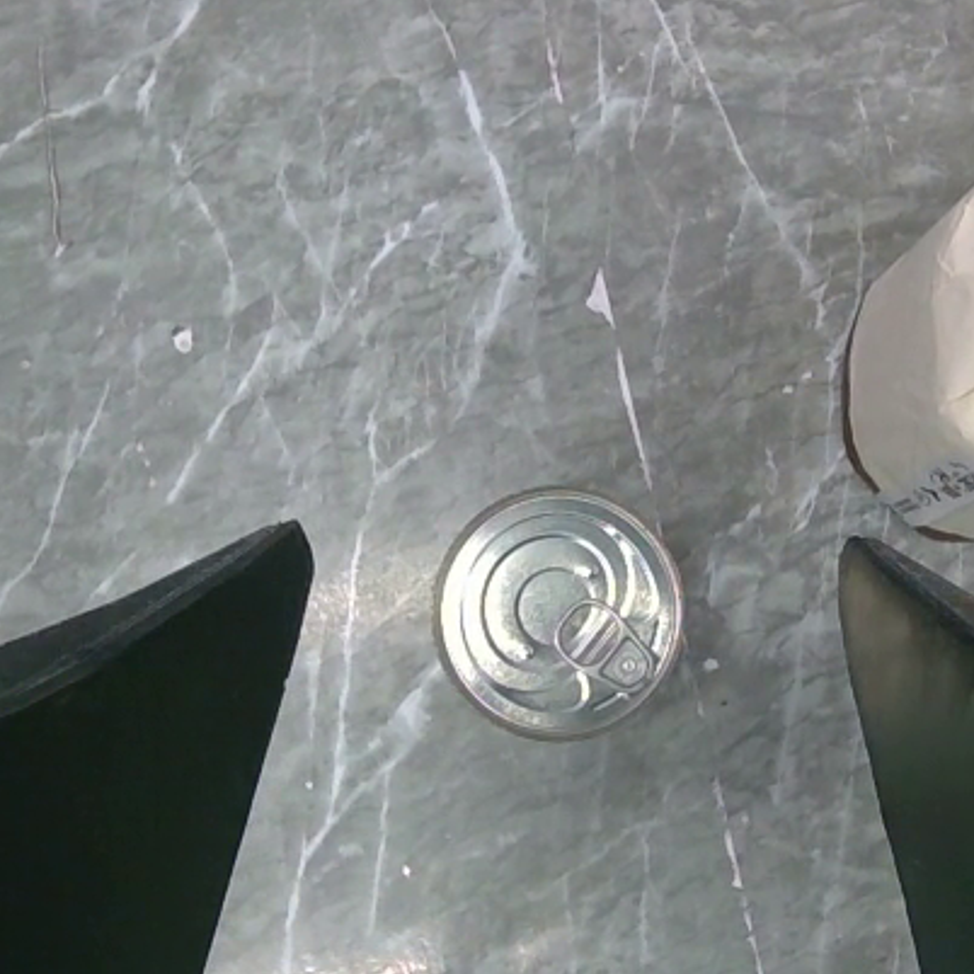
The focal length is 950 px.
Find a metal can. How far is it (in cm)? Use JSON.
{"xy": [558, 592], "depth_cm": 28.3}
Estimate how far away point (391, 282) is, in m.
0.408
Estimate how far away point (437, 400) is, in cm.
40.0
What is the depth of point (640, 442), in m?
0.402
